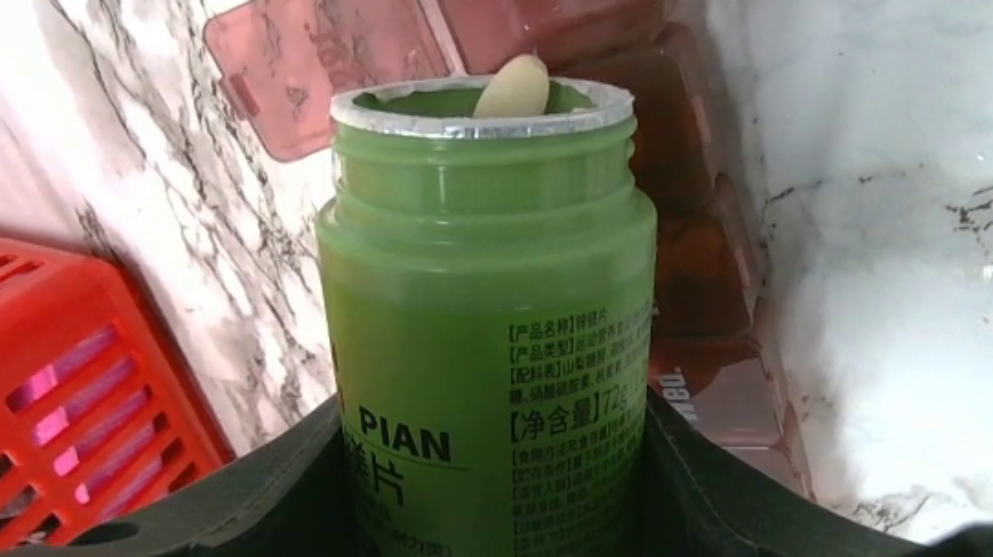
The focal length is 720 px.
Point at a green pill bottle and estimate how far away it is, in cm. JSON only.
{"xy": [486, 246], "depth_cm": 8.4}
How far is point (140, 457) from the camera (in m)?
0.260
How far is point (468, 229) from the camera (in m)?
0.083
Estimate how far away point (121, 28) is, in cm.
18.6
